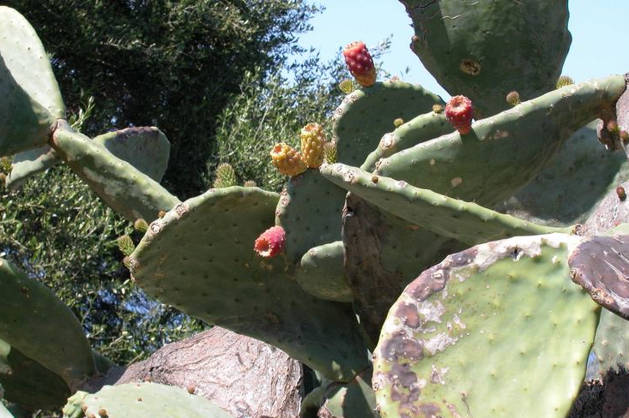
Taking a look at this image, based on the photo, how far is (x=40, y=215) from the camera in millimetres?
4832

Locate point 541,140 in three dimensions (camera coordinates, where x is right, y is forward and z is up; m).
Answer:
(0.47, 1.84, 0.14)

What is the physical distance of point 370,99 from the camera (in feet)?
6.90

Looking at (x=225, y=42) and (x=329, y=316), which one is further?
(x=225, y=42)

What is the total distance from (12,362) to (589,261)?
1.97 m

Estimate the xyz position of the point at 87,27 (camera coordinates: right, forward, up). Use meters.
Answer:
(-1.46, 5.79, 1.17)

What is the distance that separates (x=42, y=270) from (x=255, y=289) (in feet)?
9.30

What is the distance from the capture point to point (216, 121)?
19.9ft

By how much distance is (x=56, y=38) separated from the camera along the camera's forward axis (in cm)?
580

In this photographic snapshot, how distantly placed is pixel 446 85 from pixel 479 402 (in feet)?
3.58

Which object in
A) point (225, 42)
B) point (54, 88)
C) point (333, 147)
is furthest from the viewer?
point (225, 42)

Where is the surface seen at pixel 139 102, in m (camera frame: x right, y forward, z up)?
(-1.26, 6.46, 0.77)

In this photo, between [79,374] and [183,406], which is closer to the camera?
[183,406]

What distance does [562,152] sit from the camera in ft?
7.68

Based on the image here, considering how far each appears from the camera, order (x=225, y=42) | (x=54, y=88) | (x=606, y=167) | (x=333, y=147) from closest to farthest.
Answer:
1. (x=333, y=147)
2. (x=606, y=167)
3. (x=54, y=88)
4. (x=225, y=42)

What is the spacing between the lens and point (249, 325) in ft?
7.21

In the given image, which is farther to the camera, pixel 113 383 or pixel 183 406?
pixel 113 383

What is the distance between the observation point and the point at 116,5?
20.8 ft

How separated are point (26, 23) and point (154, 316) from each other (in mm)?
2502

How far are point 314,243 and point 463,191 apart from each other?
384mm

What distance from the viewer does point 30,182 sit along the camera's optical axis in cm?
481

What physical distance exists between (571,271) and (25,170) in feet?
6.61

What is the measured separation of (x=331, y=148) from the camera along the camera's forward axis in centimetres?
192
